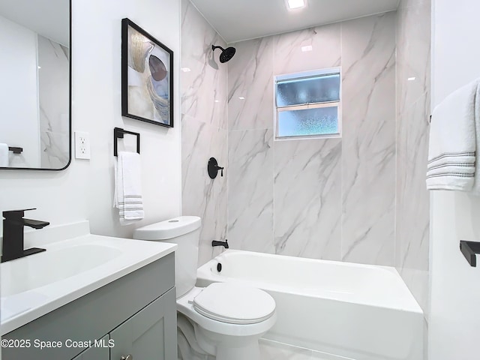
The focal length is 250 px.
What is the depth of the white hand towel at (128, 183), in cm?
128.9
